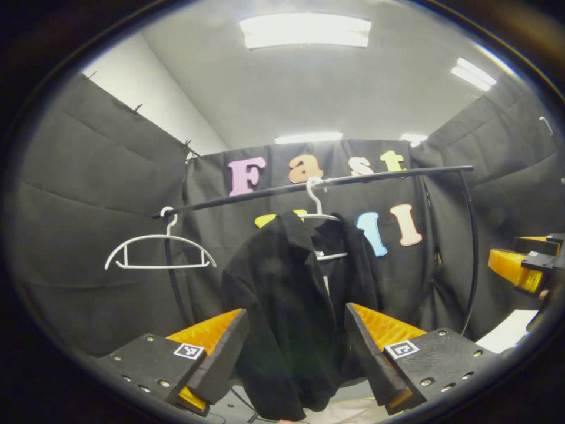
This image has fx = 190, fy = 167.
**Need depth of the black jacket @ (283, 277) from the camera.
(A) 1.0 ft
(B) 2.4 ft
(C) 1.6 ft**
A

**Which has the lower depth value, the surface at (442, 268) or the black rail @ (389, 175)?
(A) the black rail @ (389, 175)
(B) the surface at (442, 268)**
A

**what is the distance from camera to the surface at (252, 143) minus the distance to the surface at (163, 98)
(A) 11.6 ft
(B) 5.6 ft**
B

**So how far away from us is the surface at (326, 171) in this picture?
(A) 4.5 ft
(B) 3.1 ft**
A

**Where along the depth axis is the surface at (336, 297), counting from the camera?
(A) 0.7 ft
(B) 0.2 ft
(C) 1.3 ft
(D) 0.4 ft**
C

